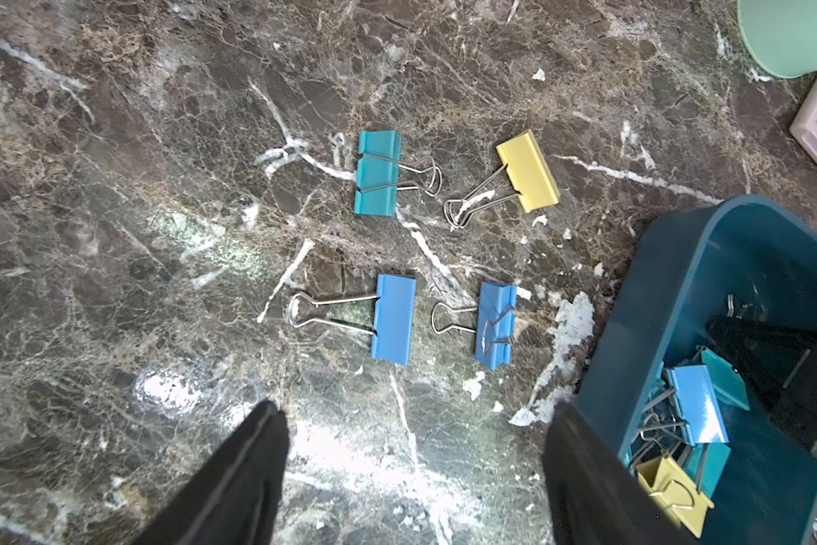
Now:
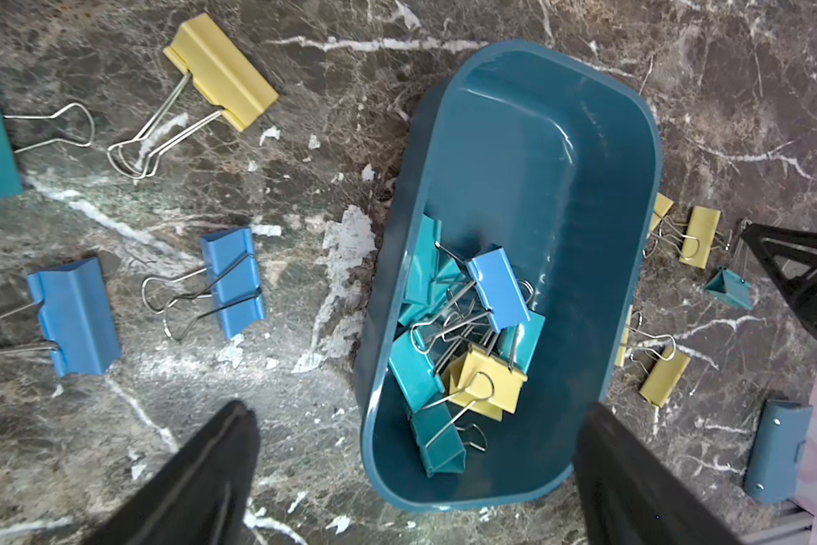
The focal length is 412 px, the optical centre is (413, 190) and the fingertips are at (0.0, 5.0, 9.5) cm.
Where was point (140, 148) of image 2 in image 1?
[461, 207]
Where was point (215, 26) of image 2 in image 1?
[534, 140]
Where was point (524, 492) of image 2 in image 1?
out of view
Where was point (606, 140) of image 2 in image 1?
[803, 297]
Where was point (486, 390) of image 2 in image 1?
[685, 500]
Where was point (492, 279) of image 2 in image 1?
[689, 393]
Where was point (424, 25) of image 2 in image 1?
[658, 169]
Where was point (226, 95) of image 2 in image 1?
[527, 187]
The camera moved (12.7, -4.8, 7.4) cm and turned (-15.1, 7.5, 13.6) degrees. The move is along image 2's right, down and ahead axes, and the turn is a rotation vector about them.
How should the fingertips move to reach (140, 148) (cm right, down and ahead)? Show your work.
Match in image 1: (461, 207)
Lens distortion: small
Without the rotation = (461, 207) rotated by (15.1, -7.5, -13.6) degrees = (397, 92)
Parallax in x = 397 - 140 = 257 px
Pixels from centre = 397 - 413 = -16 px
Depth = (focal length · move right - pixels from centre · move ahead) / parallax = (412 · 12.7 - (-16) · 7.4) / 257 = (5232.4 - (-118.4)) / 257 = 5350.8 / 257 = 20.8 cm
Right of the camera = (x - centre x) · depth / focal length = (140 - 413) · 20.8 / 412 = -13.8 cm
Down from the camera = (y - centre y) · depth / focal length = (148 - 190) · 20.8 / 412 = -2.1 cm
From the fingertips = (right, down, depth) - fingertips = (-13.8, -2.1, 20.8) - (0.0, 5.0, 9.5) = (-13.8, -7.1, 11.3) cm
Is that point where the fingertips would close? no
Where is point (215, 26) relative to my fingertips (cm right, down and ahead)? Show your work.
Match in image 1: (534, 140)
Lens distortion: small
Without the rotation = (534, 140) rotated by (15.1, -7.5, -13.6) degrees = (455, 5)
Parallax in x = 455 - 215 = 240 px
Pixels from centre = 455 - 413 = 42 px
Depth = (focal length · move right - pixels from centre · move ahead) / parallax = (412 · 12.7 - 42 · 7.4) / 240 = (5232.4 - 310.8) / 240 = 4921.6 / 240 = 20.5 cm
Right of the camera ≈ -9.9 cm
Down from the camera ≈ -7.7 cm
From the fingertips = (right, down, depth) - fingertips = (-9.9, -7.7, 20.5) - (0.0, 5.0, 9.5) = (-9.9, -12.7, 11.0) cm
Is that point where the fingertips would close? no
